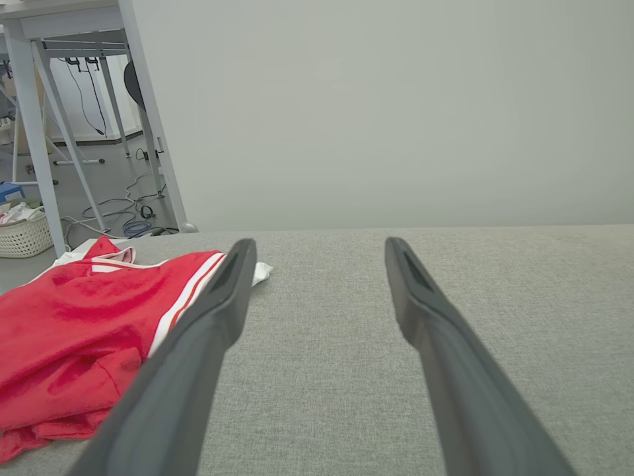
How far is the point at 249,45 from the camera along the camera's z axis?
564 millimetres

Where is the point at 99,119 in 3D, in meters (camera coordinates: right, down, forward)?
(-1.653, -0.901, 2.323)

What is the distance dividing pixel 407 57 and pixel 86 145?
2.80m

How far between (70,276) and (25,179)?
2.22 m

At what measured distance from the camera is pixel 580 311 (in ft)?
1.00

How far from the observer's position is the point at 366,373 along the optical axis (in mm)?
257

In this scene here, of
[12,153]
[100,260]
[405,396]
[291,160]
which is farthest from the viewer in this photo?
[12,153]

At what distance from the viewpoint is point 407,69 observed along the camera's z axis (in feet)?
1.83

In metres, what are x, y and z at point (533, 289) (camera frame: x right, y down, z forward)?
(0.222, 0.053, 0.333)

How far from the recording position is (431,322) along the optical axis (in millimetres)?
75

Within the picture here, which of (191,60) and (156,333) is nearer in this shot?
(156,333)

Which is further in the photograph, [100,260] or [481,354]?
[100,260]

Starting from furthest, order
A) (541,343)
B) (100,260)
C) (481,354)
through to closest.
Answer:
(100,260) → (541,343) → (481,354)

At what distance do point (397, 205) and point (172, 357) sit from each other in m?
0.67

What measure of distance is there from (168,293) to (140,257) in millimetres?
162

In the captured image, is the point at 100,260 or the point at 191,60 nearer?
the point at 100,260

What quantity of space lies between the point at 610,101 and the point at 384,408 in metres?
0.66

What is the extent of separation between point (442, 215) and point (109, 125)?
261.8cm

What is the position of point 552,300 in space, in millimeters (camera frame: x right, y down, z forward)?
(231, 61, 319)

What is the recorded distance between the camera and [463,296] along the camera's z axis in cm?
32.7

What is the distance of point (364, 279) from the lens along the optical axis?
1.175 feet

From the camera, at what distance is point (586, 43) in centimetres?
50.2

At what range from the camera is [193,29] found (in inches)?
22.05
